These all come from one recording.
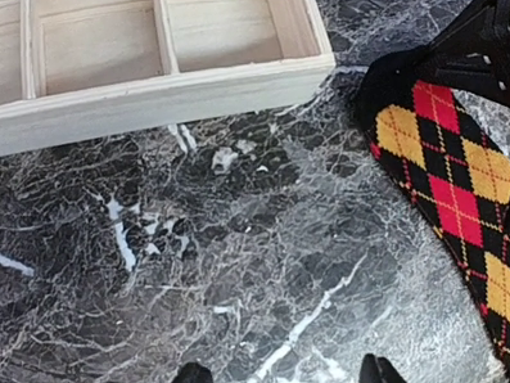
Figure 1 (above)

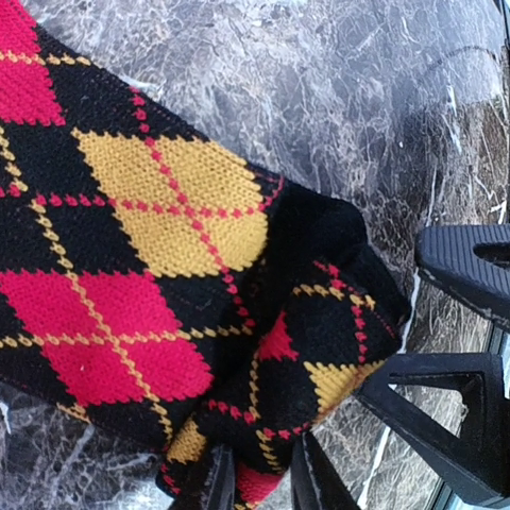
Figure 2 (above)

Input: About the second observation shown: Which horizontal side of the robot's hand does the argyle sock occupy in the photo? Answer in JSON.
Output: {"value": "left"}
